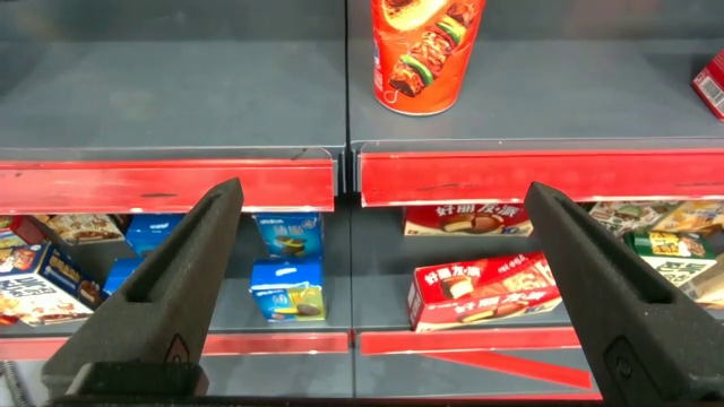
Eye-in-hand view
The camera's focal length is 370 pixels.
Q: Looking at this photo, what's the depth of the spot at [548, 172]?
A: Approximately 292 millimeters.
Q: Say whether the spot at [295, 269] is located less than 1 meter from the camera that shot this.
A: Yes.
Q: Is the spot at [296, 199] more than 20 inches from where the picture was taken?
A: No.
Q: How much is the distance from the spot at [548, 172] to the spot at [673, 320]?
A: Approximately 239 millimeters.
